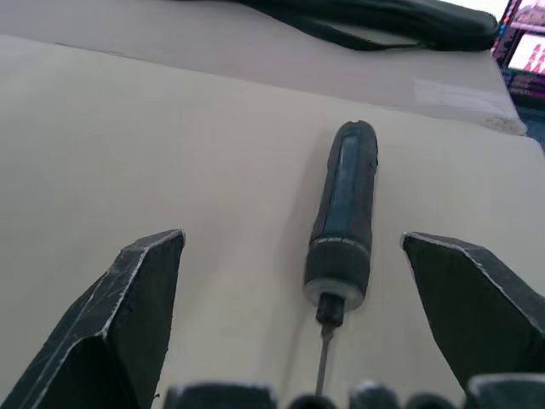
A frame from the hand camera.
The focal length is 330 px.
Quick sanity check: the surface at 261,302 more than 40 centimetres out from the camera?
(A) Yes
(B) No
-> (B) No
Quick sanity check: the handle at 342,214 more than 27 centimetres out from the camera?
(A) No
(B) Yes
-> (A) No
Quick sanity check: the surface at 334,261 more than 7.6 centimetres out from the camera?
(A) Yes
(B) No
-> (A) Yes
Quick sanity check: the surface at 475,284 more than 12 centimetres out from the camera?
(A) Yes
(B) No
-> (B) No
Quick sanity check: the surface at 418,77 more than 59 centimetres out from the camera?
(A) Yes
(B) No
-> (B) No
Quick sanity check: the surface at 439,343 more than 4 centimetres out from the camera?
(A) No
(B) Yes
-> (B) Yes
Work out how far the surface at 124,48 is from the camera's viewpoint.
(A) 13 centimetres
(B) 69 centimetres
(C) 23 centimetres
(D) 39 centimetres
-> (D) 39 centimetres
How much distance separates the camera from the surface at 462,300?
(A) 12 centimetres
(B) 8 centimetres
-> (B) 8 centimetres
